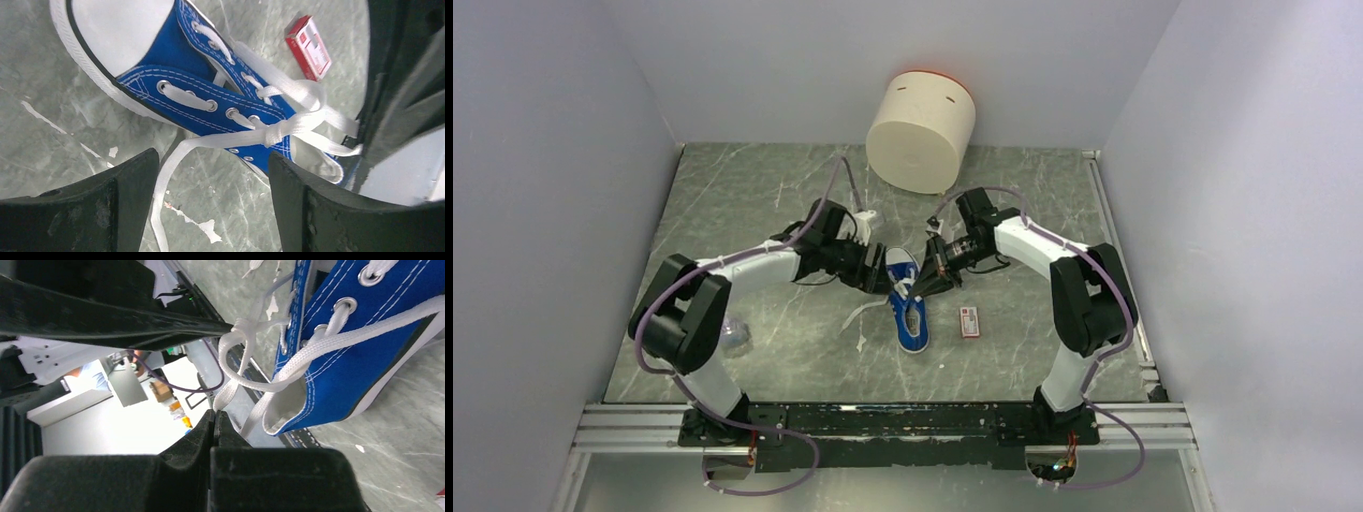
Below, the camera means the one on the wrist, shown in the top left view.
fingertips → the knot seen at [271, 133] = 41 millimeters.
